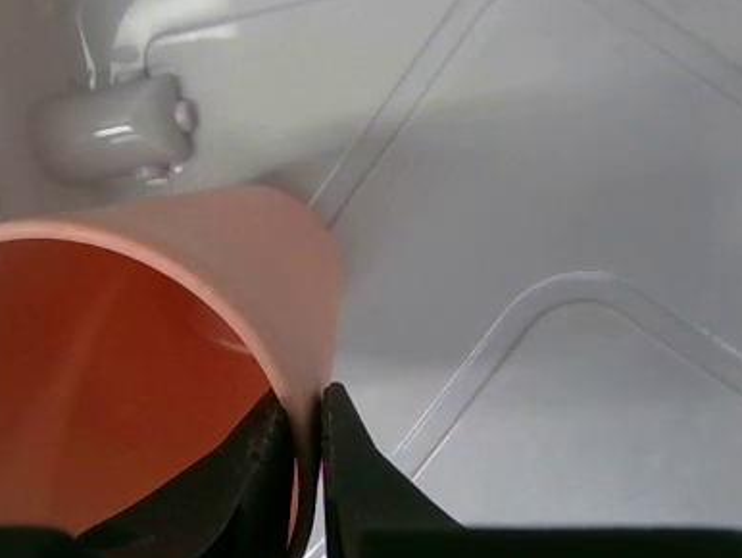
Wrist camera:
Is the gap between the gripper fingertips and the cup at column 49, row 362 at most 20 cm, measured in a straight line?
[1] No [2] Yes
2
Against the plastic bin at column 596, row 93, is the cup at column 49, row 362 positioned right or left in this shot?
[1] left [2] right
1
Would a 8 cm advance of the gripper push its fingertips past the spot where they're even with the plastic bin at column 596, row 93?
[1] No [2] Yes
1
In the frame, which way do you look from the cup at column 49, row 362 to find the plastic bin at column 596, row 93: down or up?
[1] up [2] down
1
